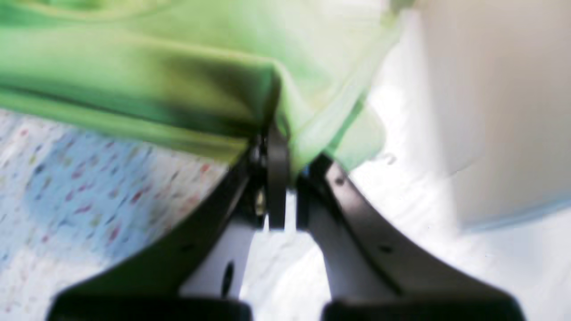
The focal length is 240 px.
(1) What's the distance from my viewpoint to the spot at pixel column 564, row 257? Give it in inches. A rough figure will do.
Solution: It's 18 in away.
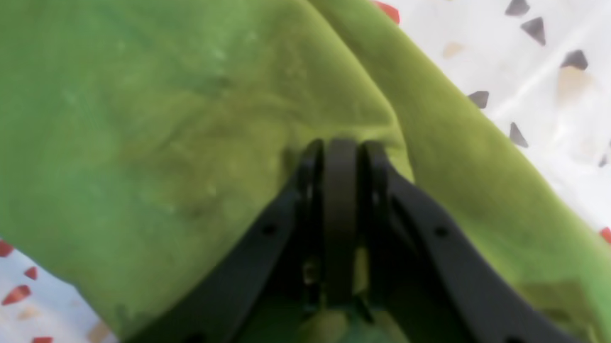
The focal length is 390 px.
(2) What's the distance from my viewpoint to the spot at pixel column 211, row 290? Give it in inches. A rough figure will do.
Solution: It's 3 in away.
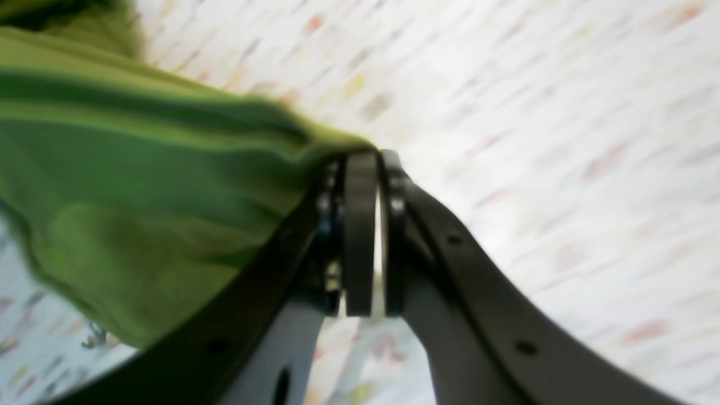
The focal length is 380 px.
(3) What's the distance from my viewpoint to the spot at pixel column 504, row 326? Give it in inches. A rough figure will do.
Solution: It's 2 in away.
